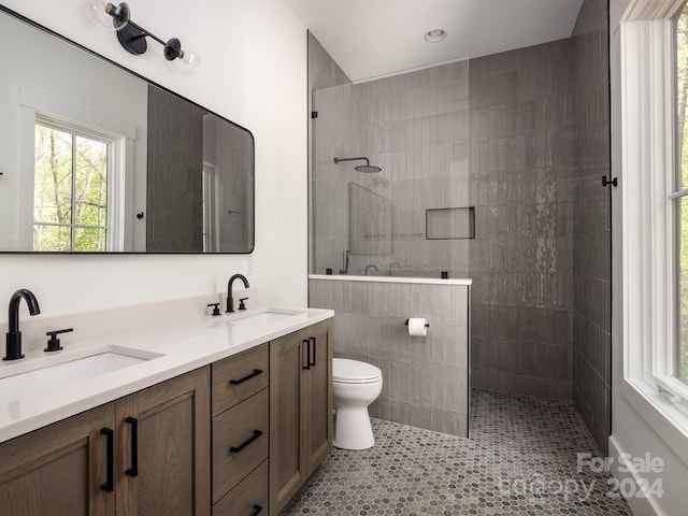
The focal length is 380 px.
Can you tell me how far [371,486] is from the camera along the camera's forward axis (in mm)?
1812

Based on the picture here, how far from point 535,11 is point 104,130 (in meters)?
2.79

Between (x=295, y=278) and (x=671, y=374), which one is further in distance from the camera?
(x=295, y=278)

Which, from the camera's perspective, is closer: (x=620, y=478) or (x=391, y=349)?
(x=620, y=478)

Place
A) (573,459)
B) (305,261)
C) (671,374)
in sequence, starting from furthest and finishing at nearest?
(305,261), (573,459), (671,374)

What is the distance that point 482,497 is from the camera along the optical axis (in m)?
1.73

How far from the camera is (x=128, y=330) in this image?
144 centimetres

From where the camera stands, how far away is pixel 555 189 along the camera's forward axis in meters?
2.93

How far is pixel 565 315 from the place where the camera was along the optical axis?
2.91 m

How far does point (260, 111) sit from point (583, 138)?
85.6 inches

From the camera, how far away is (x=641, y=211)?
1741 millimetres

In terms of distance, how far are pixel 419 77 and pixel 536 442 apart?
7.98 ft

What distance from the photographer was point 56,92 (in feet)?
4.02

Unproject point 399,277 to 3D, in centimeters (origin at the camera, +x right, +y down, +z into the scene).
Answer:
(37, 13, 250)

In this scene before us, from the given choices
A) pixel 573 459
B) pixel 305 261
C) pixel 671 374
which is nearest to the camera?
pixel 671 374

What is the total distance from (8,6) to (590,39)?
2.92 m

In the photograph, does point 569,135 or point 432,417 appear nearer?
point 432,417

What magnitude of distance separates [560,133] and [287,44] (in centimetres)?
215

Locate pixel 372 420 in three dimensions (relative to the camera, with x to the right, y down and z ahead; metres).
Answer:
(0.19, 1.10, 2.55)

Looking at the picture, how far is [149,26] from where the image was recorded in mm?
1566

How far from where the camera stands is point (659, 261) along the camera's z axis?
167cm

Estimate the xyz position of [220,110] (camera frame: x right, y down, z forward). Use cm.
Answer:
(-64, -77, 195)

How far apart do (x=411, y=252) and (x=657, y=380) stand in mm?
1388
